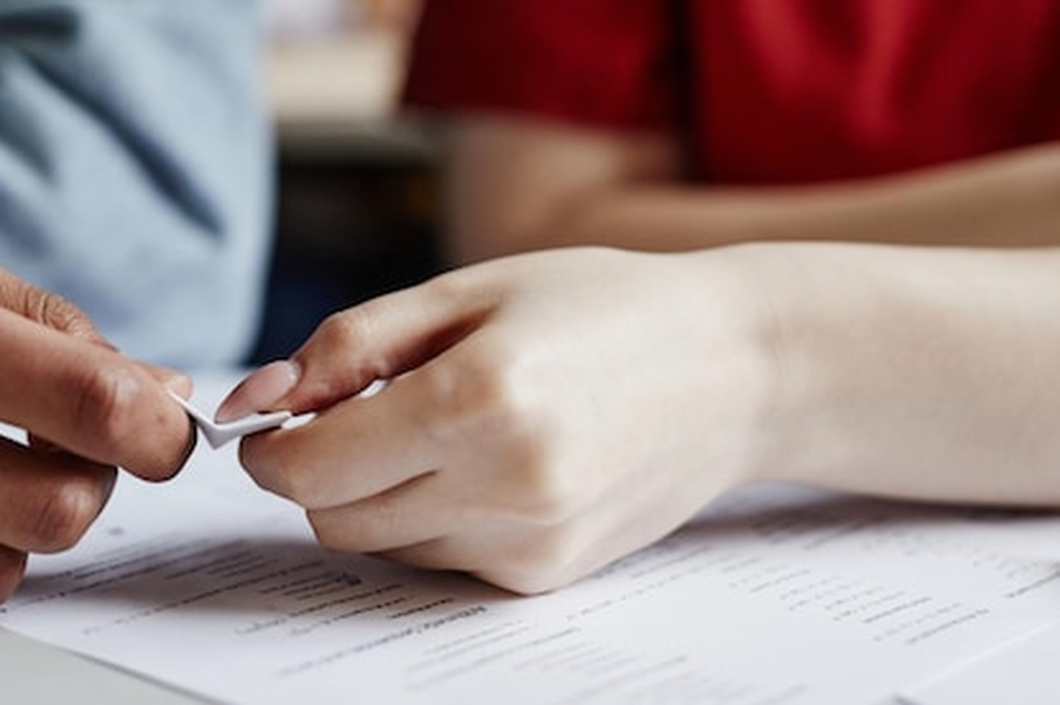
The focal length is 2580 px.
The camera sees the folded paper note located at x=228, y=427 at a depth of 66cm.
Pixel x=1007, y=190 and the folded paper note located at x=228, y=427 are 38cm apart.
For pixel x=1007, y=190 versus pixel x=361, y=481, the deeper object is pixel x=1007, y=190.
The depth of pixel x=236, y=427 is 66cm.
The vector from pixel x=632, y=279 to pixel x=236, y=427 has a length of 12cm.
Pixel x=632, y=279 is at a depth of 70cm.
